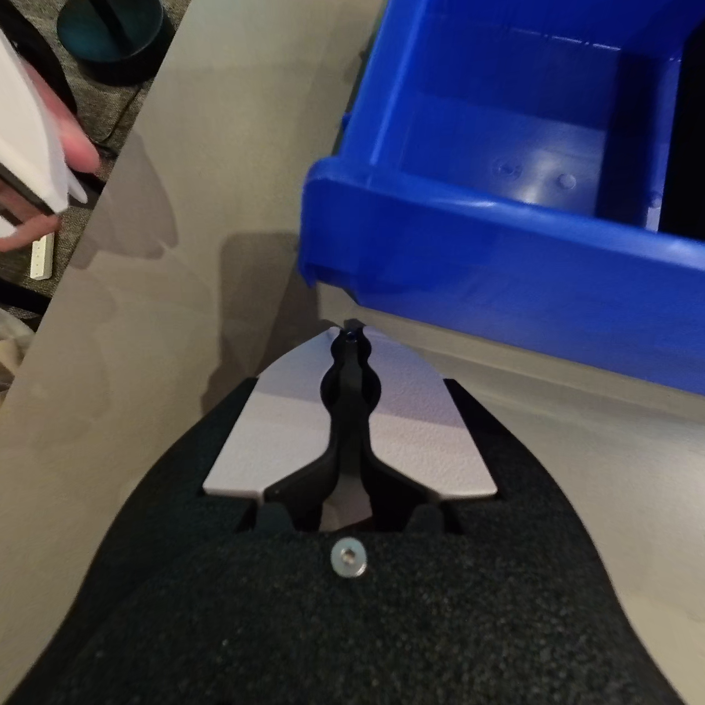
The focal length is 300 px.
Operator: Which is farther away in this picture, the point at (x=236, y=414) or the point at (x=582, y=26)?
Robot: The point at (x=582, y=26).
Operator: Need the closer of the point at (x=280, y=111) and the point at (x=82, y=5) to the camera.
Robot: The point at (x=280, y=111).
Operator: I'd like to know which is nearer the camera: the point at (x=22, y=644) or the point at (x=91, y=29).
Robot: The point at (x=22, y=644).
